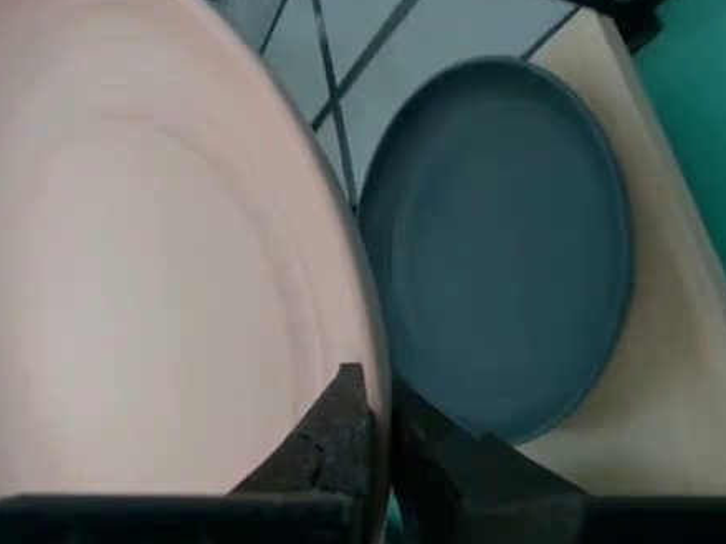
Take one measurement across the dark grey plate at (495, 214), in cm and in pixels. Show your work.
Physical size ≈ 18.4 cm
Edge pixels: (459, 66), (543, 430)
Size in the image = sqrt((543 - 459)^2 + (430 - 66)^2) = 374 px
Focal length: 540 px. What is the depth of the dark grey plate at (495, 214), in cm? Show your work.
Distance from the camera = focal length * physical size / size in the image = 540 * 18.4 / 374 = 26.6 cm
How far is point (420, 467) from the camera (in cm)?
7.3
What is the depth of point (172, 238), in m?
0.15
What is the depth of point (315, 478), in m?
0.06
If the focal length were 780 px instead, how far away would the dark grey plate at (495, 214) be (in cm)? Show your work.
Distance from the camera = focal length * physical size / size in the image = 780 * 18.4 / 374 = 38.4 cm
